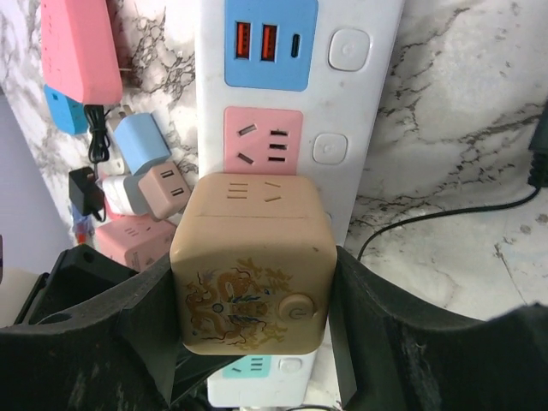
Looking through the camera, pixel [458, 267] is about 6.6 inches away.
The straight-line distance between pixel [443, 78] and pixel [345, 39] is 1.9 inches.
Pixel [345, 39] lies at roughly 5.0 inches from the camera.
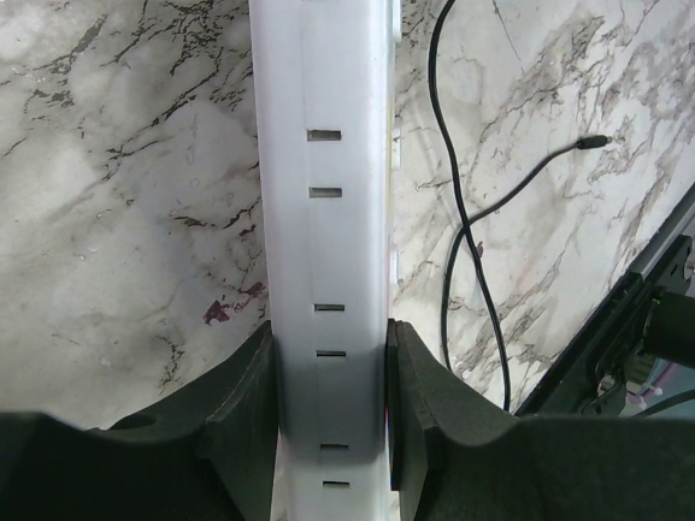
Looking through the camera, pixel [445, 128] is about 8.2 inches away.
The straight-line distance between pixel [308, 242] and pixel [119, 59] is 3.2 inches.
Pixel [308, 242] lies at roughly 4.5 inches from the camera.
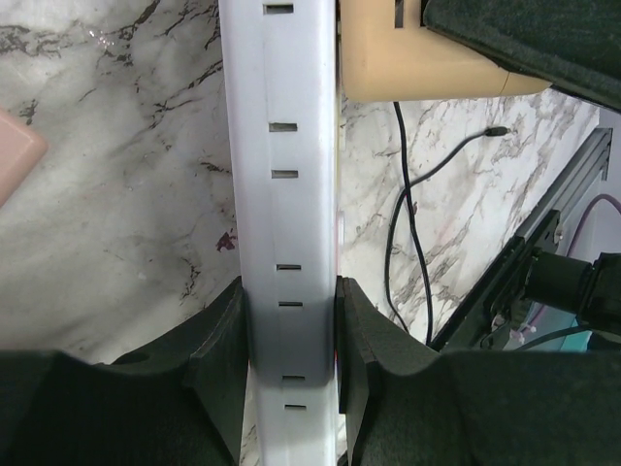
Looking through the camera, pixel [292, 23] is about 3.8 inches away.
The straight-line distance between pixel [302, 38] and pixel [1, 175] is 3.3 inches.
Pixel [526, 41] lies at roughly 3.5 inches from the camera.
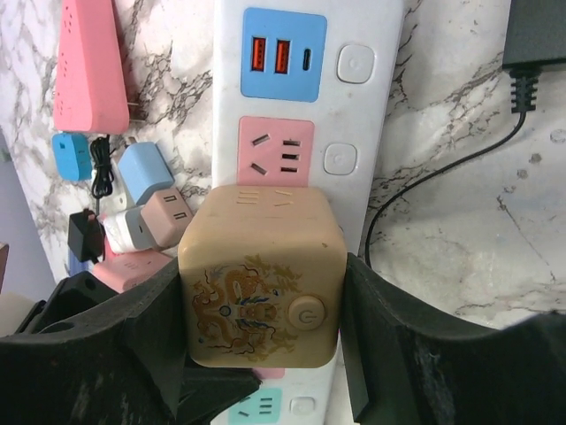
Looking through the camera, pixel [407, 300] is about 3.6 inches away.
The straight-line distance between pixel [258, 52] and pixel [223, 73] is 0.6 inches.
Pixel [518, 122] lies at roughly 5.3 inches from the camera.
